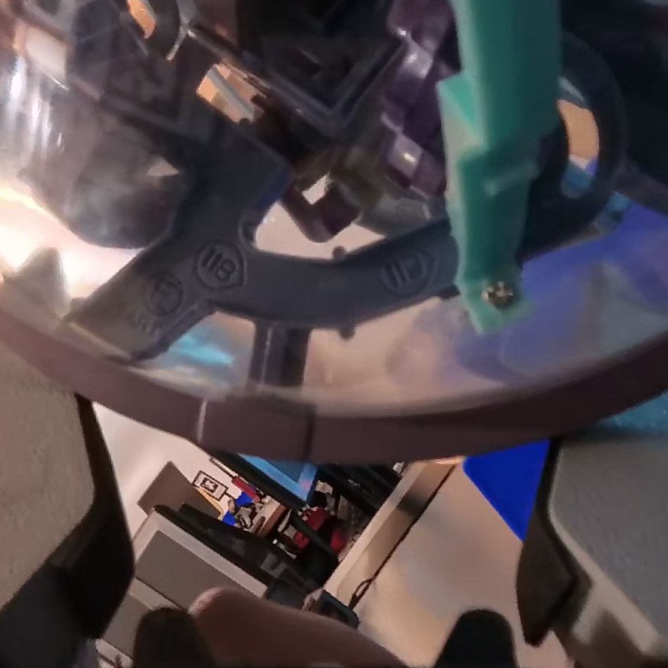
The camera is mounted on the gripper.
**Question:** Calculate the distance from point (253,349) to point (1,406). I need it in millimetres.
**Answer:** About 38 millimetres apart.

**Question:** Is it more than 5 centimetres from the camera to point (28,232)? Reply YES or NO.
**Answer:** YES

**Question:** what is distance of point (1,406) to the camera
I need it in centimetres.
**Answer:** Looks like 8.6 centimetres.

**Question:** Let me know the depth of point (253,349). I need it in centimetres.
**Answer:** About 7.7 centimetres.

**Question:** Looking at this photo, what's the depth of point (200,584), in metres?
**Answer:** The camera is 0.957 metres from point (200,584).

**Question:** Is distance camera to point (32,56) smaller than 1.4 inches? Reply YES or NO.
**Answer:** NO

